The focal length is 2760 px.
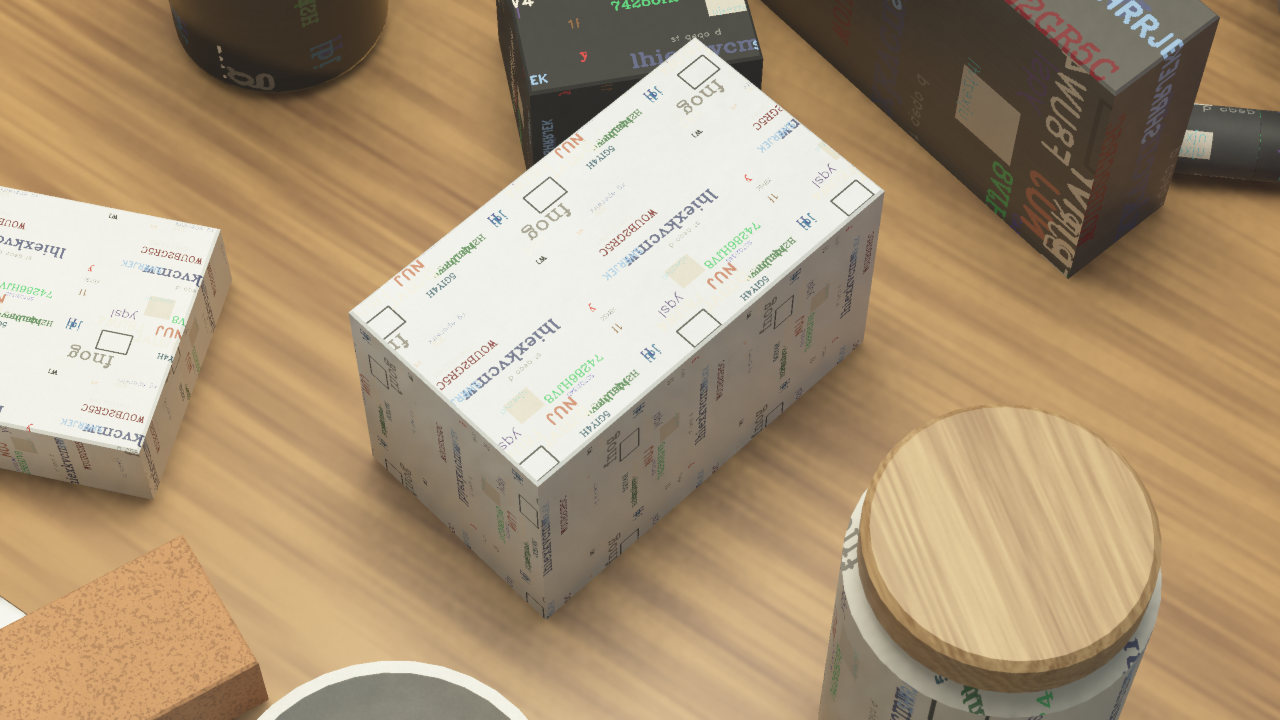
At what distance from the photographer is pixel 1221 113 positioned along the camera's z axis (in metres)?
0.81

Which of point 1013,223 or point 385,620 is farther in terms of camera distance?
point 1013,223

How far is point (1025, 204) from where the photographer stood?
798 mm

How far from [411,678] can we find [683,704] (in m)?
0.12

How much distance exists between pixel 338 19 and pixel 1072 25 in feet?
0.72

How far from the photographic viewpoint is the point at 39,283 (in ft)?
2.53

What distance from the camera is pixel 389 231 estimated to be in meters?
0.81

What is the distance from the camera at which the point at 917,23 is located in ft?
2.58

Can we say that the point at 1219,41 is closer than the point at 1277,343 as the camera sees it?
No

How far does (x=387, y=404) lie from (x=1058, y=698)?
0.20 m

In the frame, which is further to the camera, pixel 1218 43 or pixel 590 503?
pixel 1218 43

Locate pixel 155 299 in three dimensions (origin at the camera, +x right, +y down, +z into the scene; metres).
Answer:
(-0.135, -0.017, 0.767)

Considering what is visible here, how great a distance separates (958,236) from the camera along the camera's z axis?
81.3 centimetres

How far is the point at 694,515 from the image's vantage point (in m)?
0.77

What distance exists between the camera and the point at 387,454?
0.76m

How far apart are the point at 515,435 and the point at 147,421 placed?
0.12m

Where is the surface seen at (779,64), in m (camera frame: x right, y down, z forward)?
(0.043, -0.090, 0.844)
